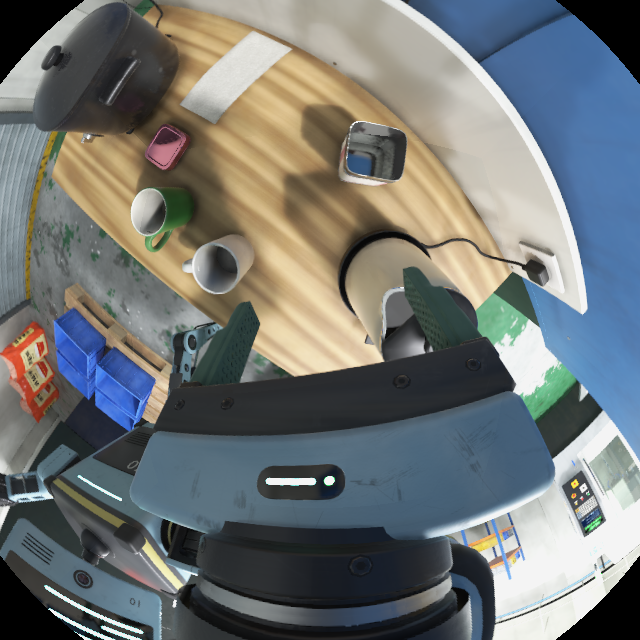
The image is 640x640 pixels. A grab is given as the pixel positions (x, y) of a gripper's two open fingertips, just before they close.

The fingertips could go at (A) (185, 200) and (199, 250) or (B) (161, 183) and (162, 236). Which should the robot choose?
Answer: B

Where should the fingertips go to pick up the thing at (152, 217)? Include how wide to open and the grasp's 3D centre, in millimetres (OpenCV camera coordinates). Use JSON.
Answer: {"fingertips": [[158, 184], [161, 236]], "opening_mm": 90, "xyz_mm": [-262, -178, 300]}

